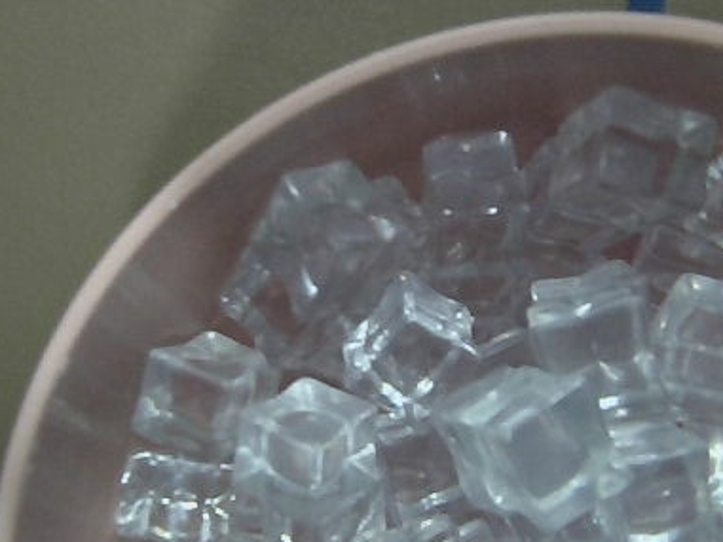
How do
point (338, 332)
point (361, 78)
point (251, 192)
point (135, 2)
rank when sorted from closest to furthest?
point (361, 78), point (251, 192), point (338, 332), point (135, 2)

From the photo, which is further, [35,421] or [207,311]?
[207,311]

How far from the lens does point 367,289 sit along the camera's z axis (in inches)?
7.17

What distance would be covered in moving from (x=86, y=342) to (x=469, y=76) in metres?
0.08

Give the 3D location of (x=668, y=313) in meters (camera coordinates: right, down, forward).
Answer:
(0.064, 0.009, 0.183)

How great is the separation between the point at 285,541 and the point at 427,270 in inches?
2.67

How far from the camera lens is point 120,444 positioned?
183mm

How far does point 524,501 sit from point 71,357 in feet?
0.27

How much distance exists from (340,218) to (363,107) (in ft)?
0.09

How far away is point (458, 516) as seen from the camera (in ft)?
0.64

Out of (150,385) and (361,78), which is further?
(150,385)

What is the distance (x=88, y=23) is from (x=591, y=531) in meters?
0.18

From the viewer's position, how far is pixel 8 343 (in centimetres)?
24.1

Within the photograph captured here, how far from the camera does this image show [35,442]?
0.14 metres

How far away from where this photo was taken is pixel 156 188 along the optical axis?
23.8 centimetres

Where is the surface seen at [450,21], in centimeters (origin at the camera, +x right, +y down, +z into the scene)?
(2.4, -6.7, 23.7)

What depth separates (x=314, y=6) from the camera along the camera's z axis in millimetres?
235

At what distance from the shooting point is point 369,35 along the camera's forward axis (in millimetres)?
236

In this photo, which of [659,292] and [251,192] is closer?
[251,192]

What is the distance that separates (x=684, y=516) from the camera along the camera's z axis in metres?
0.18

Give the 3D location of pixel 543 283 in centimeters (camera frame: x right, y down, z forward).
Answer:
(4.1, 0.3, 20.1)

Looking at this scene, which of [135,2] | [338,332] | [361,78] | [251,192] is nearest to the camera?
[361,78]

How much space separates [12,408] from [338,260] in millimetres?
123
